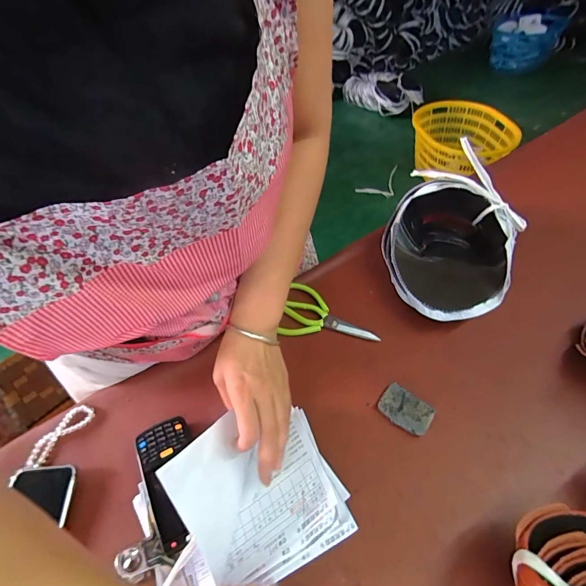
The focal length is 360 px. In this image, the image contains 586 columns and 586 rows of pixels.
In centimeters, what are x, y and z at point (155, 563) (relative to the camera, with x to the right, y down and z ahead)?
(-14.8, 29.1, 38.6)

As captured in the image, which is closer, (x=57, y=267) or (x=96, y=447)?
(x=57, y=267)

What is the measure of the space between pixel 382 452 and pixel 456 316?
0.227 metres

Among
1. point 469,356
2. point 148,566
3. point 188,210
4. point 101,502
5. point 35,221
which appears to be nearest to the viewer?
point 35,221

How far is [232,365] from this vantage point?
0.393 metres

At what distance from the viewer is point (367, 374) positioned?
0.525 metres

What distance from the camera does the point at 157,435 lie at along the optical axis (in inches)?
17.95

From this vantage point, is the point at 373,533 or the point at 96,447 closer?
the point at 373,533

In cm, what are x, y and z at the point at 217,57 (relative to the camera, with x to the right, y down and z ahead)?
(-4.0, -12.6, 19.2)

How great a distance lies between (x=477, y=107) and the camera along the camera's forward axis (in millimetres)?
2156

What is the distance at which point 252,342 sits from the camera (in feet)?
1.320

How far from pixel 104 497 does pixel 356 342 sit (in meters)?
0.390

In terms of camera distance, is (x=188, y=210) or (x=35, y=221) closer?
(x=35, y=221)

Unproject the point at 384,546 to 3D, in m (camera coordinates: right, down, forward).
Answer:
(0.101, 0.278, 0.394)

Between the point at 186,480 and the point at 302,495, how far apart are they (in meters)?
0.126

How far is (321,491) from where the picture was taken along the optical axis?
378mm

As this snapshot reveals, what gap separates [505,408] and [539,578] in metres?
0.230

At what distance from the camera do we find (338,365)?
1.777 ft

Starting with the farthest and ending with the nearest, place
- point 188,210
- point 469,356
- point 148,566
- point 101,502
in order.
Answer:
point 469,356 > point 101,502 > point 148,566 > point 188,210

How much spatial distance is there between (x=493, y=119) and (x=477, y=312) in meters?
1.976

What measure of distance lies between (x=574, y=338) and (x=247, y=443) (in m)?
0.512

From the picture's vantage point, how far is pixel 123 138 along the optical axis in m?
0.173

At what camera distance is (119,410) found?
0.512 m
